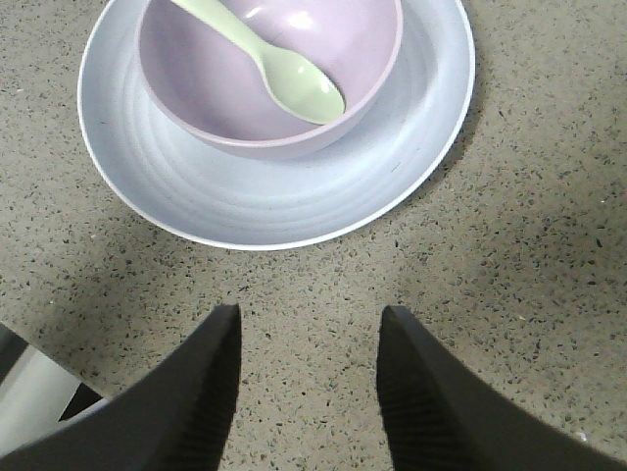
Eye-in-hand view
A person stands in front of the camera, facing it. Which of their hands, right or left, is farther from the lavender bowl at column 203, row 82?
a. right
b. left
b
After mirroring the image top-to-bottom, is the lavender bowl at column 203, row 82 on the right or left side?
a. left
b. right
a
